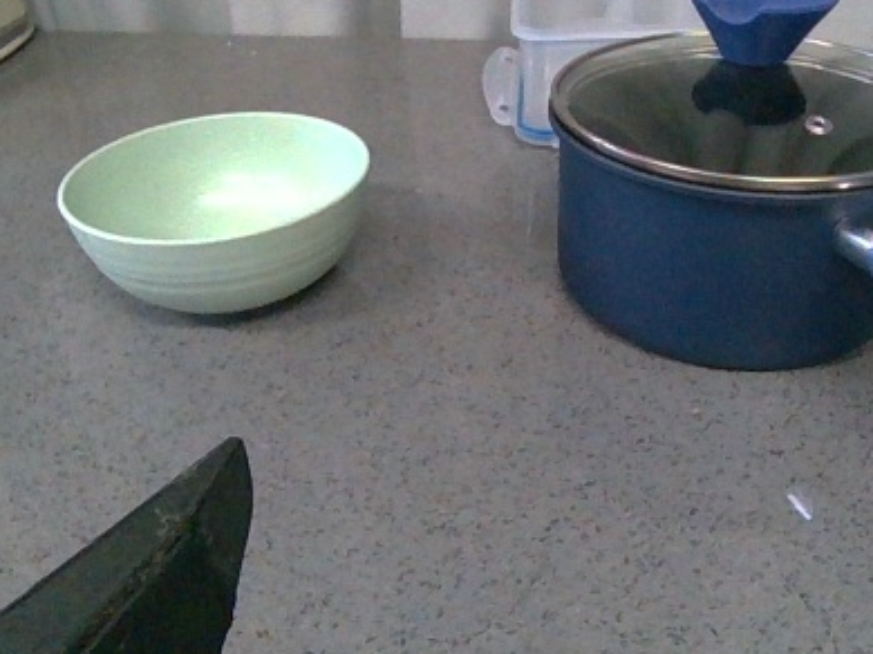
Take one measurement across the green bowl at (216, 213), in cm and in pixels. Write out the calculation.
Actual size ≈ 12.2 cm
Opposite edges: (61, 212), (359, 212)
Apparent size = 359 − 61 = 298 px
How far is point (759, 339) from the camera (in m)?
0.35
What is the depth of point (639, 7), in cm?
71.4
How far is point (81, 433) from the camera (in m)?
0.33
